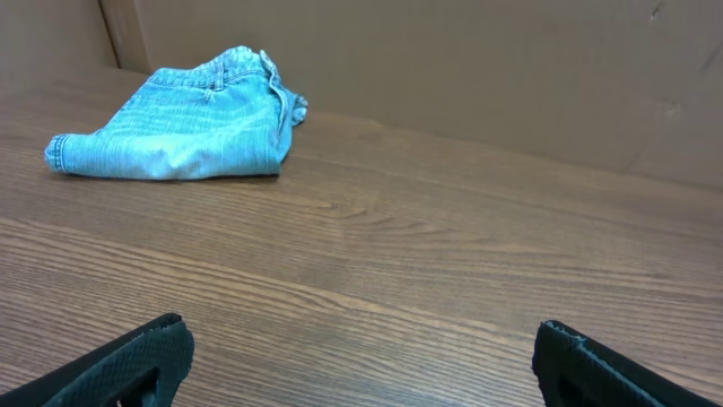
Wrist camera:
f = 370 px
depth at the surface at <260, 386>:
23.7 centimeters.
the surface at <603, 183> depth (from camera):
55.2 centimeters.
camera depth of the surface at <383, 190>:
44.8 centimeters.
sensor-to-surface at <262, 195> distance:
40.6 centimeters.
farther of the surface at <440, 221> and the surface at <24, 100>:
The surface at <24, 100>.
sensor-to-surface at <469, 188> distance:
48.3 centimeters.
